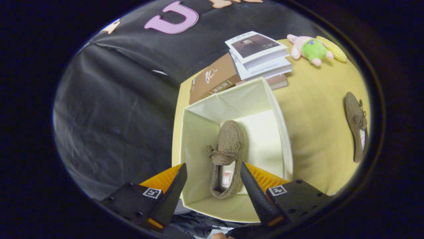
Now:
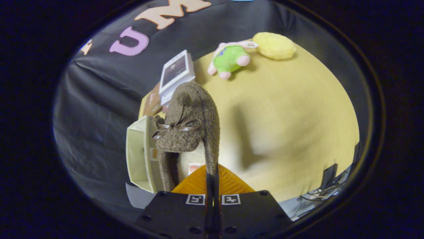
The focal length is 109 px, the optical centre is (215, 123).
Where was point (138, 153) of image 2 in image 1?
[198, 154]
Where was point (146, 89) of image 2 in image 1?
[186, 75]
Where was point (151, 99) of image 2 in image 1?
[210, 76]
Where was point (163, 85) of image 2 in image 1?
[243, 56]
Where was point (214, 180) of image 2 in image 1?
on the gripper
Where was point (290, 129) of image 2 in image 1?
out of view
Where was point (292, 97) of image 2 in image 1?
out of view
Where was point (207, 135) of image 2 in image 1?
moved
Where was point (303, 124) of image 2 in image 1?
out of view
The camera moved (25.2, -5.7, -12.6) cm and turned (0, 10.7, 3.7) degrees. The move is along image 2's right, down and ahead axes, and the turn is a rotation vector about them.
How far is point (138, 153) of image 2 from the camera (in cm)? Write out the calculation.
In image 1: (198, 154)
Lens distortion: too large to triangulate
Depth ≈ 36.6 cm
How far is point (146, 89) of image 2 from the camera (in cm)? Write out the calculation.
In image 1: (186, 75)
Lens distortion: too large to triangulate
Depth ≈ 83.9 cm
